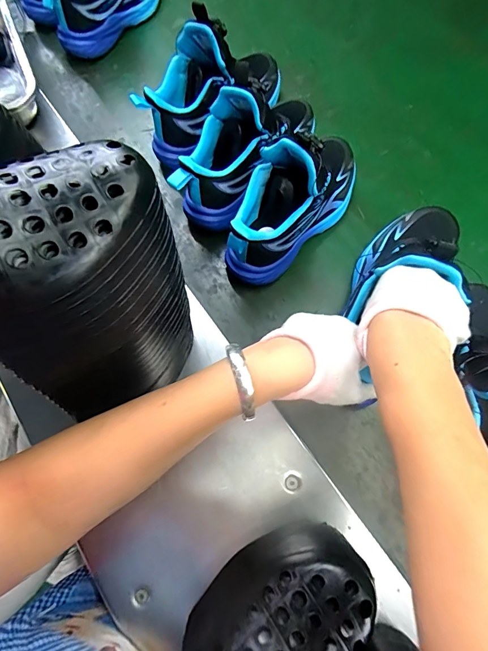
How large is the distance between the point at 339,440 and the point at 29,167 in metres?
0.371

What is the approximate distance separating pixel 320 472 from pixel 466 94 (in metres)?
0.607

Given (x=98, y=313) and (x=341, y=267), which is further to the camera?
(x=341, y=267)

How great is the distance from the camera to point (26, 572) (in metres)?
0.250

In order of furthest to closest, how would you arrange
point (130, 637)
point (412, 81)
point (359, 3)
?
1. point (359, 3)
2. point (412, 81)
3. point (130, 637)

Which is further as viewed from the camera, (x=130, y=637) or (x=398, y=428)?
(x=130, y=637)

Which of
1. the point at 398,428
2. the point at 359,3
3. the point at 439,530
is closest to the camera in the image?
the point at 439,530

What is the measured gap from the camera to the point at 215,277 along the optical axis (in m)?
0.479

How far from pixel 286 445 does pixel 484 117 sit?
587 millimetres

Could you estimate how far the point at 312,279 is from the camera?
19.15 inches

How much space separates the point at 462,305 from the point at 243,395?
188 mm

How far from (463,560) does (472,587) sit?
10mm

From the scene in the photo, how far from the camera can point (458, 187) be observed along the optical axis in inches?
20.51

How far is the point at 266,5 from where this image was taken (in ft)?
2.101

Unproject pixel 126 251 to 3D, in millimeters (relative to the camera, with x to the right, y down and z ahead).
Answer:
(-75, -47, 236)

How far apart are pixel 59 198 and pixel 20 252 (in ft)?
0.129

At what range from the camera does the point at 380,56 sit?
1.985 ft

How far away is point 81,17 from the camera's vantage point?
585mm

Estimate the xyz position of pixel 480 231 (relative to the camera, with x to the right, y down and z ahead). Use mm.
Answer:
(310, -123, 488)

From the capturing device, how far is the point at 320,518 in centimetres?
36.0

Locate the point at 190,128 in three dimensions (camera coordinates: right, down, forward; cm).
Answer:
(-7.0, -25.8, 48.7)

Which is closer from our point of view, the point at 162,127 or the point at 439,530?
the point at 439,530

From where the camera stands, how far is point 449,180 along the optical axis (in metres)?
0.522
